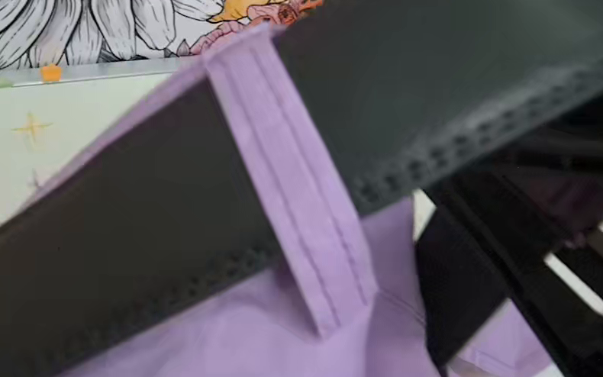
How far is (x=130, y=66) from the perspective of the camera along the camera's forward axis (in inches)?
21.20

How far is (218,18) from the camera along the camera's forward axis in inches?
22.26

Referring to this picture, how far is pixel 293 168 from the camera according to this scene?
0.08 m

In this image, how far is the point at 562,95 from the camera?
0.08 meters

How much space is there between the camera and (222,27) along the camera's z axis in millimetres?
579

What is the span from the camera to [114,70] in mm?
527

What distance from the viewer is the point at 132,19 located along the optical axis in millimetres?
511
